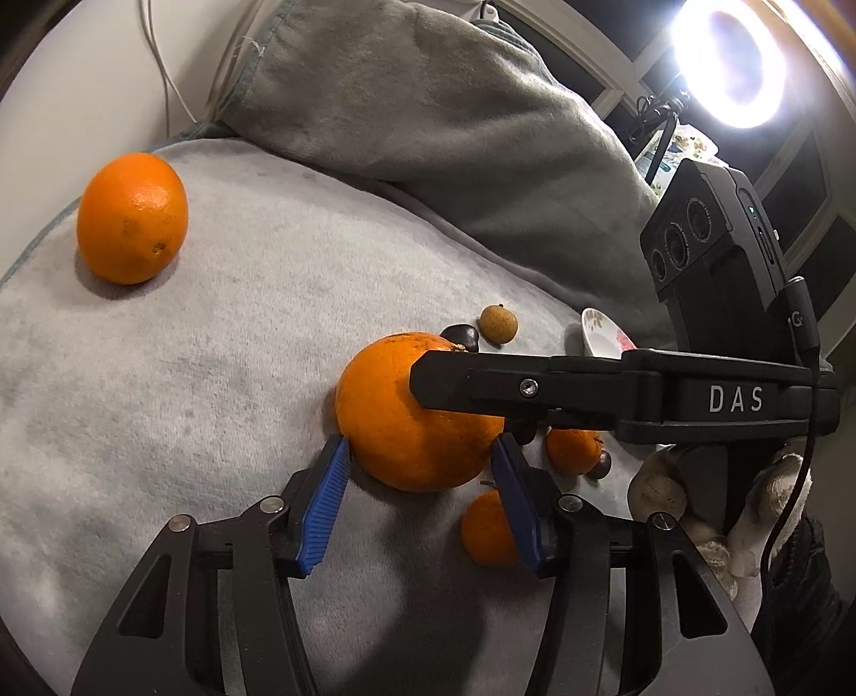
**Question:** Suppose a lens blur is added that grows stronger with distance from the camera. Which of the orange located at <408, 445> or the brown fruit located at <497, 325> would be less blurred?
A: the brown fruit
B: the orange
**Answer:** B: the orange

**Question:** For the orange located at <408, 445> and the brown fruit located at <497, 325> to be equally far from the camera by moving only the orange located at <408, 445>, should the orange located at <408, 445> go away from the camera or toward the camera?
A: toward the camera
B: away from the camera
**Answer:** B: away from the camera

